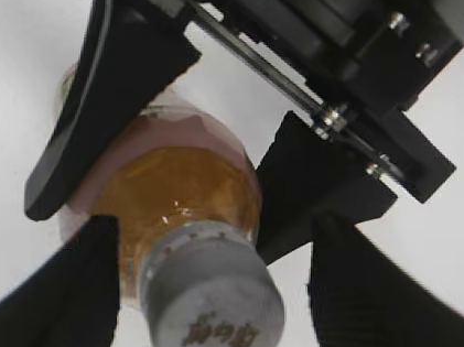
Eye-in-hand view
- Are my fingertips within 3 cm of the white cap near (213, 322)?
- yes
